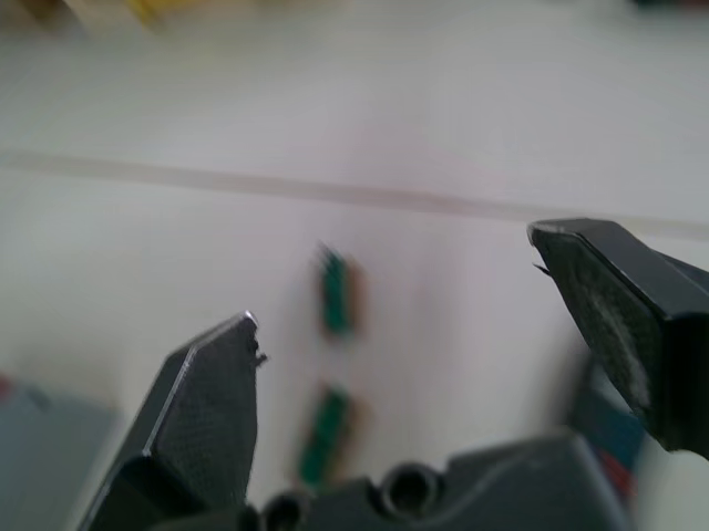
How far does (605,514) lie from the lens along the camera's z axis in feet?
0.139

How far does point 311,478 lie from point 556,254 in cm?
15.6

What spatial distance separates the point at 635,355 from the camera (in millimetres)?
68

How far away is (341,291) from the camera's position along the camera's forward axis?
0.758 ft

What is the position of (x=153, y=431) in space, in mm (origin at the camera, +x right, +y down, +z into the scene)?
(-30, 26, 65)

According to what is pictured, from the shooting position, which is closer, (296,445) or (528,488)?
(528,488)

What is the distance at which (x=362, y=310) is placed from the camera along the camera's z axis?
0.228 m

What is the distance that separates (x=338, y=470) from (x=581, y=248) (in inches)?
6.30

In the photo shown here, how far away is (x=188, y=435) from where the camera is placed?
7.1 centimetres

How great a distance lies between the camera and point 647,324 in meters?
0.063

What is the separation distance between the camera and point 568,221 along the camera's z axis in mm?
89

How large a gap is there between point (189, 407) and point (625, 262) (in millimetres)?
75

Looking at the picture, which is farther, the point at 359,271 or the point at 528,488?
the point at 359,271

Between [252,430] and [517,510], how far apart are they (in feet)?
0.199

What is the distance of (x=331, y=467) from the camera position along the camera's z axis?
0.644ft

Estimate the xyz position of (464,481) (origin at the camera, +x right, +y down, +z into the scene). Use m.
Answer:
(0.012, 0.025, 0.050)

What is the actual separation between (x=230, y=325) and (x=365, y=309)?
5.23 inches

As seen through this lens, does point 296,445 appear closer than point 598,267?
No

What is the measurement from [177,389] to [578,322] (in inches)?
3.04

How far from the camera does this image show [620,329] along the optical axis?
7.1cm

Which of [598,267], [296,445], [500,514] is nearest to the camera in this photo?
[500,514]

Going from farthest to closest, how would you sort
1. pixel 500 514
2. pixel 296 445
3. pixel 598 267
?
pixel 296 445, pixel 598 267, pixel 500 514

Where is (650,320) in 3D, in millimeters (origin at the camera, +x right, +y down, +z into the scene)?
(42, 9, 62)
